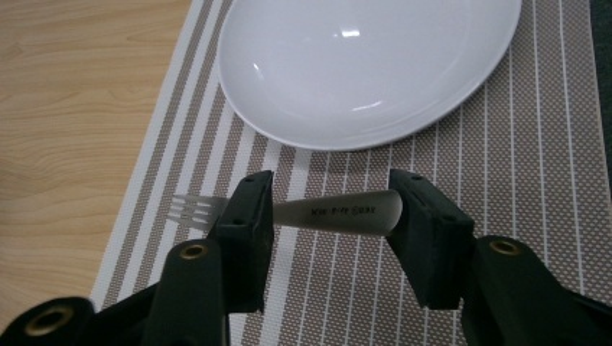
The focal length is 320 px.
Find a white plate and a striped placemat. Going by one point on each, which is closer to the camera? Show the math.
White plate: pixel (347, 71), depth ≈ 21.6 cm
Striped placemat: pixel (508, 154), depth ≈ 16.9 cm
Depths: 16.9 < 21.6
Closer to the camera: striped placemat
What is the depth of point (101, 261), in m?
0.23
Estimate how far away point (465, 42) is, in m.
0.19
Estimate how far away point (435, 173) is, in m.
0.18
